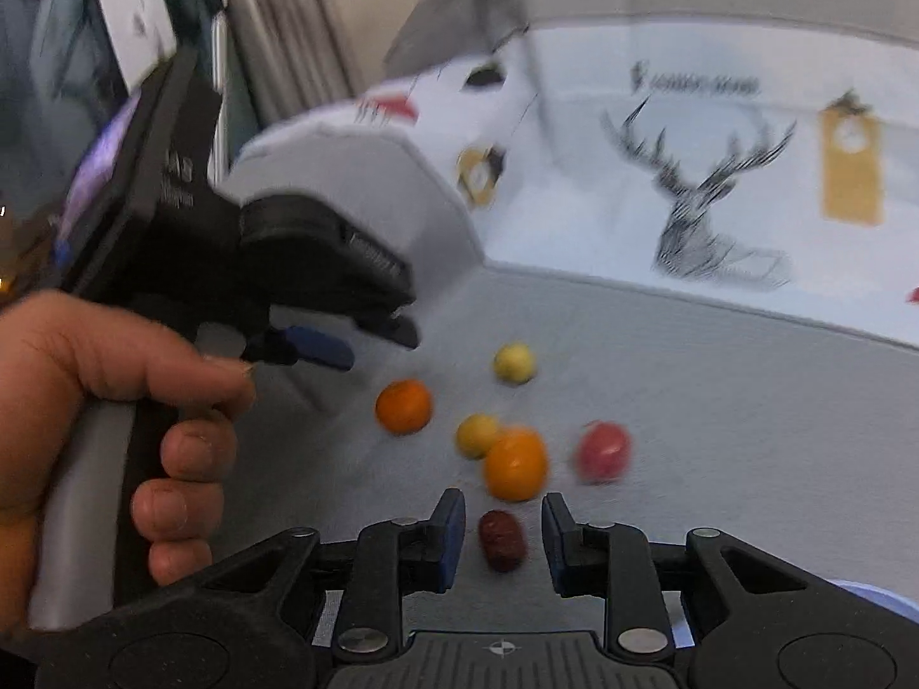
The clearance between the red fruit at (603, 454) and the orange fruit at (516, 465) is 17 millimeters.
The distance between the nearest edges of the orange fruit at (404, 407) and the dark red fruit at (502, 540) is 90 millimeters.
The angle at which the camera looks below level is 38°.
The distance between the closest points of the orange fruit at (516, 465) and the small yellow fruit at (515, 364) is 54 millimeters.
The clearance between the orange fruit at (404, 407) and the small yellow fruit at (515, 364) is 47 millimeters.
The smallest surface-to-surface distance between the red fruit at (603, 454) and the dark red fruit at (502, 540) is 41 millimeters.
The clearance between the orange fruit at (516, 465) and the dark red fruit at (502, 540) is 10 millimeters.
